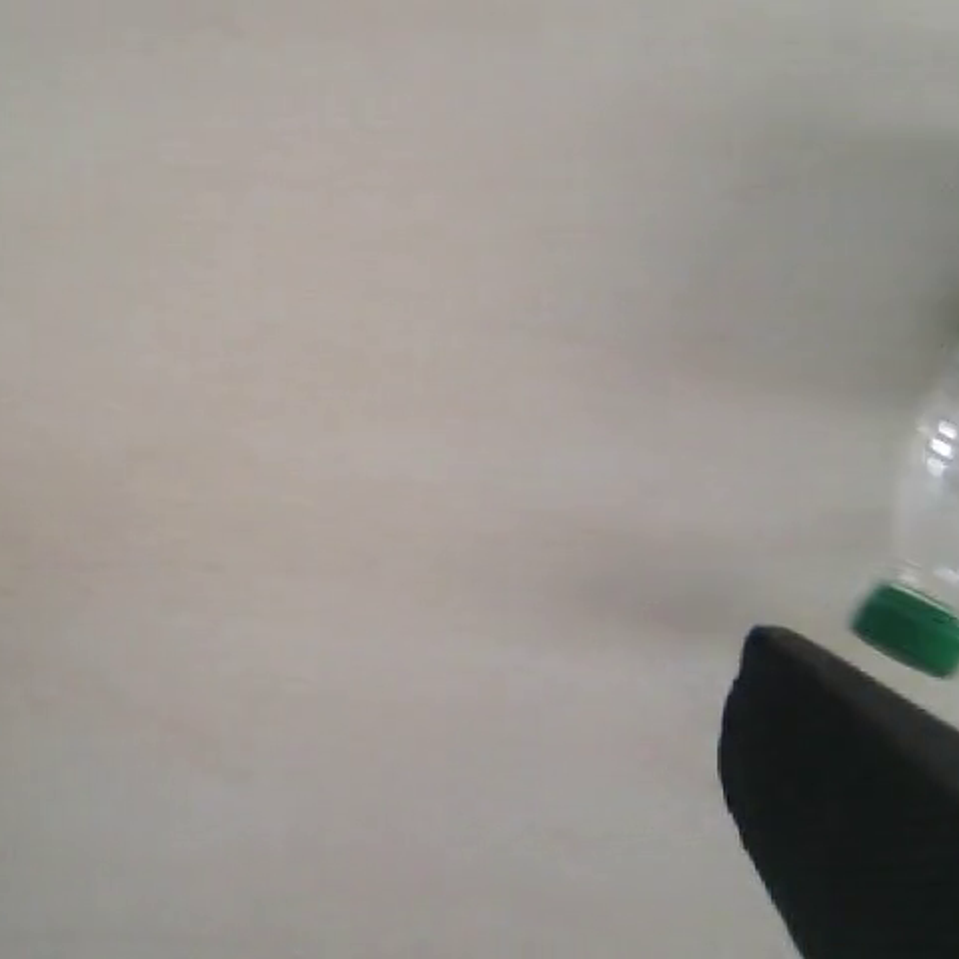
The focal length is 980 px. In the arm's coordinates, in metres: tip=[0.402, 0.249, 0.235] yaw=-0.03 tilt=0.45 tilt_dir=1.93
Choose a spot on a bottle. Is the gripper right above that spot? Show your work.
Bottle: pixel (934, 550)
Going straight down, the gripper lands at: (447, 563)
Offset right in the picture ≈ 0.163 m
Offset up in the picture ≈ 0.011 m
Picture right, in the arm's axes = (cos(yaw), sin(yaw)) = (cos(-0.03), sin(-0.03)) = (1.000, -0.030)
Picture up, in the arm's axes = (-sin(yaw), cos(yaw)) = (0.030, 1.000)
Move = offset right * picture right + offset up * picture up = 0.163 * (1.000, -0.030) + 0.011 * (0.030, 1.000) = (0.163, 0.006) m
Target = tip + move = (0.402, 0.249) + (0.163, 0.006) = (0.565, 0.255) m
Distance to move = sqrt(0.163^2 + 0.006^2) = 0.163 m
Lined up (within 0.02 m)? 0.163 >= 0.02, so no
